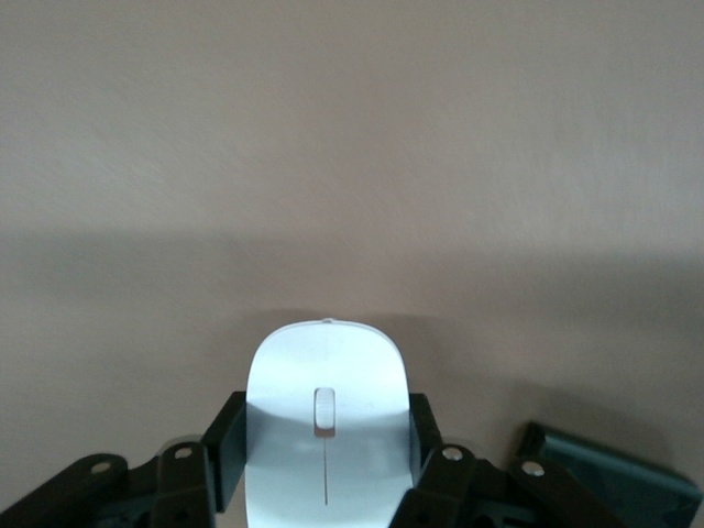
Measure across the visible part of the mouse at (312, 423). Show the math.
Physical size ~ 5.3 cm
Endpoints: (246, 423), (408, 423)
Size in the image = 408 - 246 = 162 px
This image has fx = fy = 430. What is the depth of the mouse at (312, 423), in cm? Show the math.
Depth = focal length * physical size / size in the image = 430 * 5.3 / 162 = 14.1 cm
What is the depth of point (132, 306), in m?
0.193
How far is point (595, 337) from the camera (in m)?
0.185
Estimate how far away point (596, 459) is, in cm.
17.6
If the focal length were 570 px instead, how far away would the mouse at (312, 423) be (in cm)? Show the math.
Depth = focal length * physical size / size in the image = 570 * 5.3 / 162 = 18.6 cm
